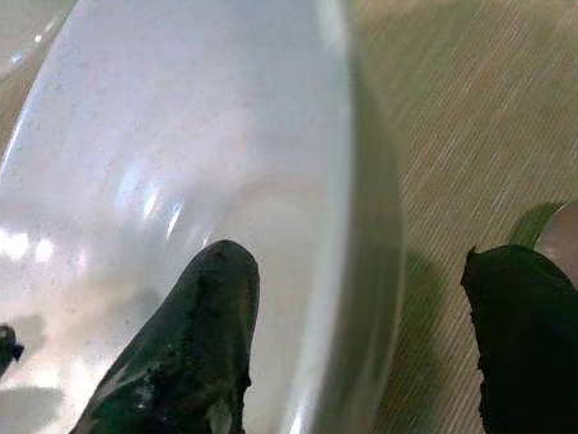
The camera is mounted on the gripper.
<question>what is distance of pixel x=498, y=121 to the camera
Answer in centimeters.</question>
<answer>16.4 cm</answer>
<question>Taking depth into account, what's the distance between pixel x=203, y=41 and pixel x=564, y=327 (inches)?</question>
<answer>5.2 in</answer>
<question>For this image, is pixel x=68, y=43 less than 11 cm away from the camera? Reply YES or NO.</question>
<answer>NO</answer>
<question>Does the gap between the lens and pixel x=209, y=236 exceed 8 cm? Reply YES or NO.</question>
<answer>YES</answer>
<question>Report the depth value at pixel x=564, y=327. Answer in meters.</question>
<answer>0.067 m</answer>
